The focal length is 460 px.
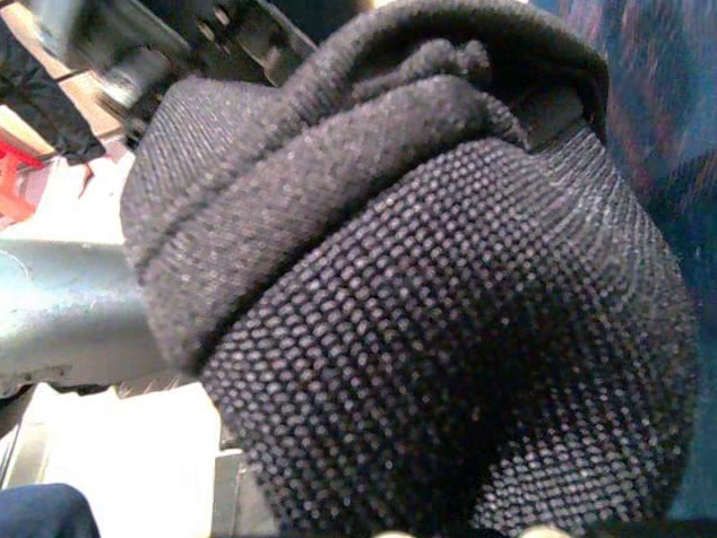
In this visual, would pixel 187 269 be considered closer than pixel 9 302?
Yes

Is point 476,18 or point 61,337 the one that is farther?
point 61,337

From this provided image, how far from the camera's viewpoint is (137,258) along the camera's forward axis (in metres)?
0.075

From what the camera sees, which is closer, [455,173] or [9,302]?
[455,173]

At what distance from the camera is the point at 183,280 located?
72 mm

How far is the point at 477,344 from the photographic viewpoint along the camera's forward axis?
77 millimetres

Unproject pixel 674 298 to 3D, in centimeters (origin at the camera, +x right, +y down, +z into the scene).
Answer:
(5.0, 0.5, 7.3)

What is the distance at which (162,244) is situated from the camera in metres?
0.075

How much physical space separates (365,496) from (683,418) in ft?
0.160

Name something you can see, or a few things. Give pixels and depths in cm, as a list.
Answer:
- dark knitted fabric (429, 336): 7.8 cm

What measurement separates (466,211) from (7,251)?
8.40 inches

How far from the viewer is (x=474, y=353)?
0.077m

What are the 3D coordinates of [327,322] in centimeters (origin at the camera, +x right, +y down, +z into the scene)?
(-0.5, 0.9, 7.4)

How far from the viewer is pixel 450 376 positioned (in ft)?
0.251

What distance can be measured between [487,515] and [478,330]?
0.030 m

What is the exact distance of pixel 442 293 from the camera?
0.254 feet

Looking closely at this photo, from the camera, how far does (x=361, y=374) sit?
0.073 metres

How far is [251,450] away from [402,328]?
0.030m
